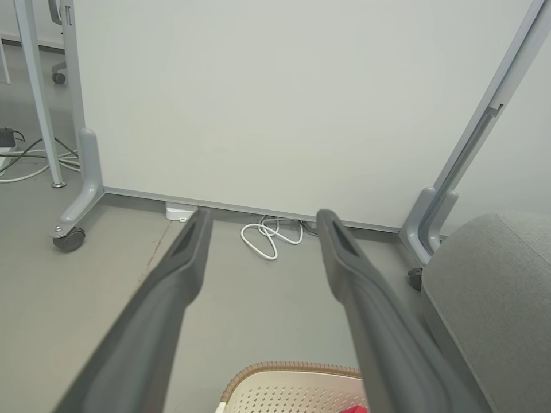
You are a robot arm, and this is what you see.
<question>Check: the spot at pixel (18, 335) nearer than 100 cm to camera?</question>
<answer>Yes</answer>
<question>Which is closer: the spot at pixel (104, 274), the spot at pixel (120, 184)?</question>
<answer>spot at pixel (104, 274)</answer>
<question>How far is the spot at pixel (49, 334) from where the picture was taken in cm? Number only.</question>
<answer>51.2</answer>
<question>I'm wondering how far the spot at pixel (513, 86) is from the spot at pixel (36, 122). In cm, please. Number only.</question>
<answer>175.8</answer>
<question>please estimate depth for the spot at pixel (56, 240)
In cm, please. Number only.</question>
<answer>65.3</answer>
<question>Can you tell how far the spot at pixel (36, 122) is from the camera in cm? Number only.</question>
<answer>121.2</answer>
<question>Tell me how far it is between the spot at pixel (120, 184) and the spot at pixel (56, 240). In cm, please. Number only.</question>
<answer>21.4</answer>
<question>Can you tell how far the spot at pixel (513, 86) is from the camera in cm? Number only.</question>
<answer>67.2</answer>
